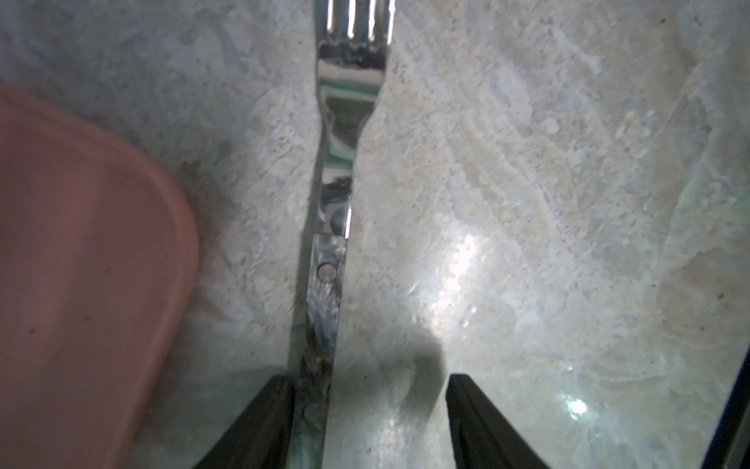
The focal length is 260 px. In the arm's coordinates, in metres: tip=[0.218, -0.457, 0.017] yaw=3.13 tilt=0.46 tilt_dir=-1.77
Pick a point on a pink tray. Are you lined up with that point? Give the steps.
Pink tray: at (100, 237)
Where the gripper would land: (369, 378)
Error right in the picture ≈ -0.090 m
Error up in the picture ≈ 0.050 m
Picture right, in the arm's axes = (cos(yaw), sin(yaw)) = (cos(3.13), sin(3.13)) = (-1.000, 0.012)
Picture up, in the arm's axes = (-sin(yaw), cos(yaw)) = (-0.012, -1.000)
Move = error right × picture right + error up × picture up = -0.090 × (-1.000, 0.012) + 0.050 × (-0.012, -1.000) = (0.089, -0.051) m
Target = tip + move = (0.218, -0.457) + (0.089, -0.051) = (0.307, -0.508) m
Distance to move = √(0.089² + (-0.051)²) = 0.103 m
Lined up (within 0.02 m)? 0.103 ≥ 0.02, so no
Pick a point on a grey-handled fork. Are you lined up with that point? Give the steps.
Grey-handled fork: at (355, 23)
Where the gripper would land: (369, 378)
Error right in the picture ≈ -0.005 m
Error up in the picture ≈ 0.119 m
Picture right, in the arm's axes = (cos(yaw), sin(yaw)) = (cos(3.13), sin(3.13)) = (-1.000, 0.012)
Picture up, in the arm's axes = (-sin(yaw), cos(yaw)) = (-0.012, -1.000)
Move = error right × picture right + error up × picture up = -0.005 × (-1.000, 0.012) + 0.119 × (-0.012, -1.000) = (0.004, -0.119) m
Target = tip + move = (0.218, -0.457) + (0.004, -0.119) = (0.222, -0.576) m
Distance to move = √(0.004² + (-0.119)²) = 0.119 m
Lined up (within 0.02 m)? 0.119 ≥ 0.02, so no
